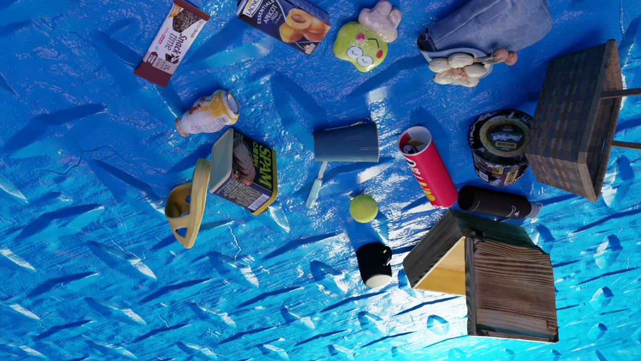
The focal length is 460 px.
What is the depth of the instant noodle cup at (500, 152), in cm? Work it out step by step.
Endpoints: (500, 110), (500, 186)
True size: about 15.4 cm
Size in the image = 186 - 110 = 76 px
Depth = focal length * true size / size in the image = 460 * 15.4 / 76 = 93.2 cm
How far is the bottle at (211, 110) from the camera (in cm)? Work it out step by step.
Endpoints: (176, 129), (236, 101)
True size: about 11.4 cm
Size in the image = sqrt((236 - 176)^2 + (129 - 101)^2) = 66 px
Depth = focal length * true size / size in the image = 460 * 11.4 / 66 = 79.5 cm
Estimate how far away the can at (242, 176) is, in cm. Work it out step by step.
Endpoints: (211, 155), (277, 188)
True size: about 13.8 cm
Size in the image = sqrt((277 - 211)^2 + (188 - 155)^2) = 74 px
Depth = focal length * true size / size in the image = 460 * 13.8 / 74 = 85.8 cm
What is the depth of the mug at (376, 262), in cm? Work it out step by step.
Endpoints: (373, 242), (373, 288)
True size: about 12.2 cm
Size in the image = 288 - 242 = 46 px
Depth = focal length * true size / size in the image = 460 * 12.2 / 46 = 122.0 cm
